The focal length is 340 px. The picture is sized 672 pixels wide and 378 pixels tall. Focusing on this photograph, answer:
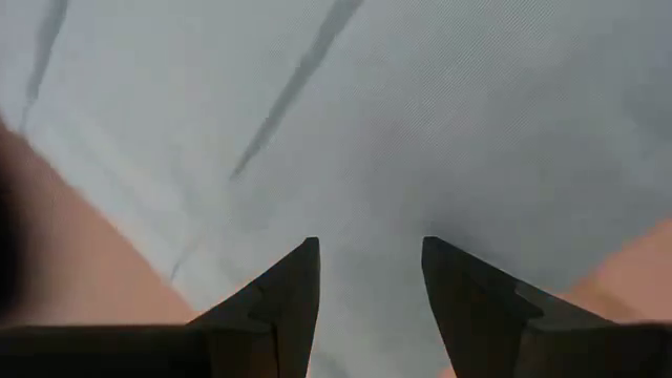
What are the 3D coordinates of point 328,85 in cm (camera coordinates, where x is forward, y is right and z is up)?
(12.3, -0.4, 3.8)

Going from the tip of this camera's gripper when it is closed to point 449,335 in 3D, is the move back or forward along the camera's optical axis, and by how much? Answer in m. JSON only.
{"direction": "back", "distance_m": 0.023}

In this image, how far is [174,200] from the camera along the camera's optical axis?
0.521 feet

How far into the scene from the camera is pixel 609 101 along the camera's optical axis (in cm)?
9.5

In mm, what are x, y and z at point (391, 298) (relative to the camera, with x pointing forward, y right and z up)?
(129, 20, -40)

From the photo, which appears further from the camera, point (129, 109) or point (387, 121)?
point (129, 109)

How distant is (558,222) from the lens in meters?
0.10

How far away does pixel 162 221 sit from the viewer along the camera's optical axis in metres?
0.16

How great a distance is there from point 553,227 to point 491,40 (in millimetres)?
61

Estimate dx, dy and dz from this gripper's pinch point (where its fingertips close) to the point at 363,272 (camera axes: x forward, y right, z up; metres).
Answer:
(0.022, -0.001, -0.012)

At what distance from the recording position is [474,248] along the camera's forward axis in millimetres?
115

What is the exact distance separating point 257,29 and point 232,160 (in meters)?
0.05

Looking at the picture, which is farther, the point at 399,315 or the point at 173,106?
the point at 173,106

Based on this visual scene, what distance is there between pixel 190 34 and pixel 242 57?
0.03 m

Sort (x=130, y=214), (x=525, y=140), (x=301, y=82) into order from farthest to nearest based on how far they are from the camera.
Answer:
(x=130, y=214), (x=301, y=82), (x=525, y=140)

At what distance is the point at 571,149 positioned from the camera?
100 mm

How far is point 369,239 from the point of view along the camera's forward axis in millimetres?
128

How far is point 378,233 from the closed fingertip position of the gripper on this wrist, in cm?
1.8

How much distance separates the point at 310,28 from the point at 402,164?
5.9 cm

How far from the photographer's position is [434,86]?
0.362ft

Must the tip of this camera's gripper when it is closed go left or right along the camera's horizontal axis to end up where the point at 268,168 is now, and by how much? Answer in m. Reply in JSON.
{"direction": "left", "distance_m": 0.039}

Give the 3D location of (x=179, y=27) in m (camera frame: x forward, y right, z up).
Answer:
(0.141, -0.067, 0.069)

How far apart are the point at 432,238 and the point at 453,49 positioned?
0.06m

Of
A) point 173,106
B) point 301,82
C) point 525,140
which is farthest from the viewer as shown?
point 173,106

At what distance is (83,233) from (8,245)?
62mm

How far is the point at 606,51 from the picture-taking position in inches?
3.67

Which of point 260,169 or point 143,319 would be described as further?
point 143,319
